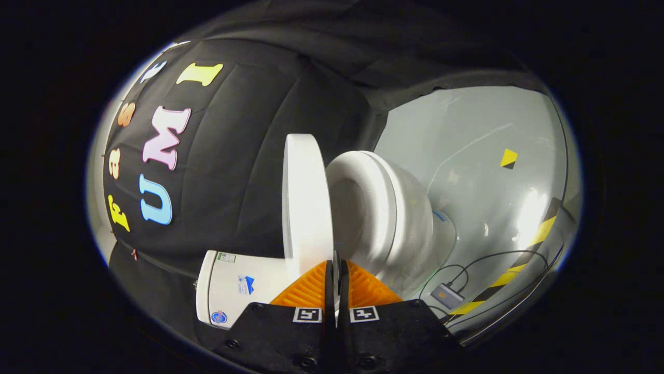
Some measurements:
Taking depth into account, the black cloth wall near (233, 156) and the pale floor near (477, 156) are 932 millimetres apart.
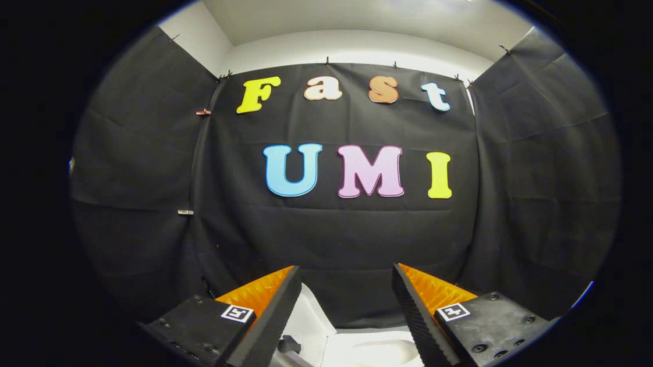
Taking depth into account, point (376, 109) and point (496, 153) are 832 millimetres apart.
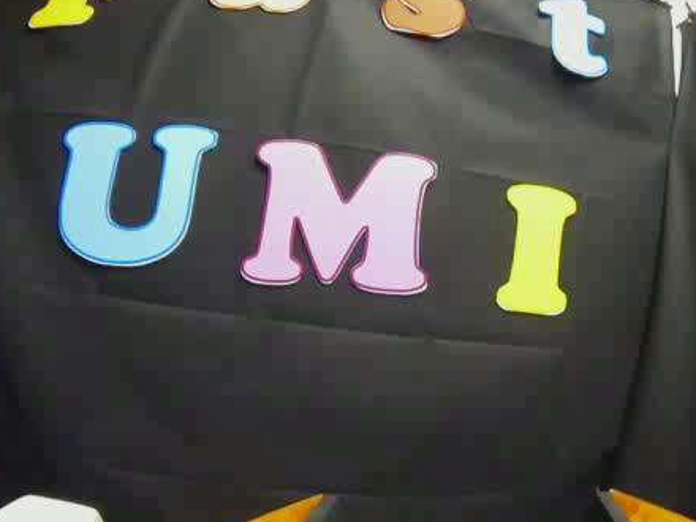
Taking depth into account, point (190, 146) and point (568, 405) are 991 millimetres apart.
